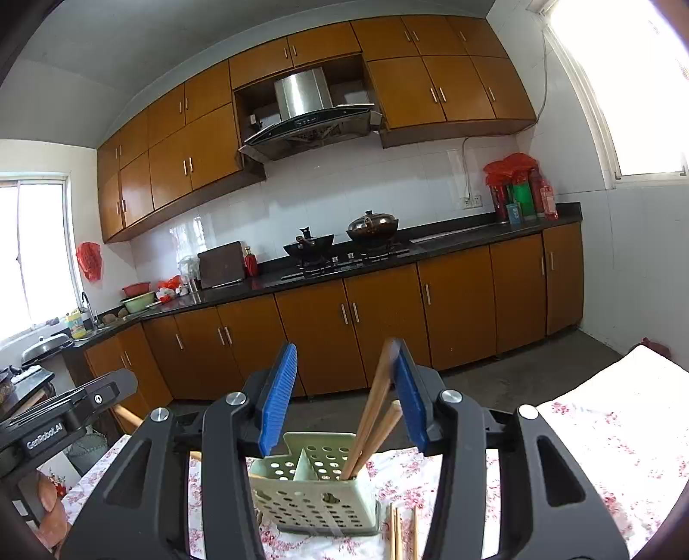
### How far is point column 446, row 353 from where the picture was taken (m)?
Looks like 1.385 meters.

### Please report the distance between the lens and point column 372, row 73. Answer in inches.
The depth is 50.9 inches.

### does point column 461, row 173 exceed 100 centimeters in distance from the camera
yes

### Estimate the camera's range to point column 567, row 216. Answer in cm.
Depth: 121.1 centimeters.

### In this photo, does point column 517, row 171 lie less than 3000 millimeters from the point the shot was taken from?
yes

